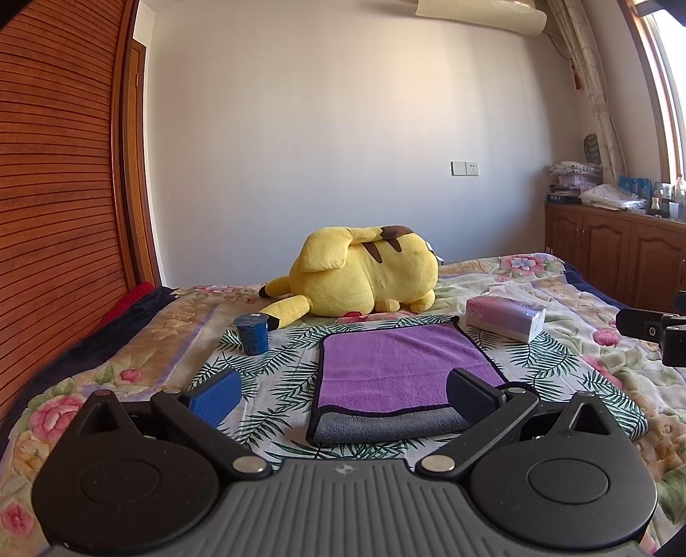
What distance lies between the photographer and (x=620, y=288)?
1108 millimetres

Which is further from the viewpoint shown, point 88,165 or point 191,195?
point 191,195

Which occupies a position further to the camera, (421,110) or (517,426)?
(421,110)

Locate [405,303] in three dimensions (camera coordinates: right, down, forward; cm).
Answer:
(15.0, 1.7, 79.9)

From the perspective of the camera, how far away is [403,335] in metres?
0.601

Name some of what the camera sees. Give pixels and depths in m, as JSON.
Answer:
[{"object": "pink tissue pack", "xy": [506, 317], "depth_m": 0.548}, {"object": "floral bedspread", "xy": [150, 343], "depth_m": 0.601}, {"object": "yellow plush toy", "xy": [365, 270], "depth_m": 0.772}, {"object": "blue cup", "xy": [253, 332], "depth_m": 0.557}, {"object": "purple towel", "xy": [403, 364], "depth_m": 0.497}]

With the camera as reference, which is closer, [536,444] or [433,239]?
[536,444]

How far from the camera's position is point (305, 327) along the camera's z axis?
2.248 ft

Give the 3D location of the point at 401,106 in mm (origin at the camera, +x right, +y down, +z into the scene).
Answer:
(303, -1058, 1530)

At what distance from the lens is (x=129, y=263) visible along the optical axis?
79.1 centimetres

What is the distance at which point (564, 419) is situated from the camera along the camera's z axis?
7.0 centimetres

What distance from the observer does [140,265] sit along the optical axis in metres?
0.824

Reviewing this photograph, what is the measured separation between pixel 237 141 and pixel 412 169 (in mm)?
990

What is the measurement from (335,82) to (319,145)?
39.3 cm

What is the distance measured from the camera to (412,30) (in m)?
1.364

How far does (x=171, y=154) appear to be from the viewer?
1.551 metres

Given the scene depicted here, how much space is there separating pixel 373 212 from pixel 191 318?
1.225 m

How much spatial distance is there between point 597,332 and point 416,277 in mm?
467
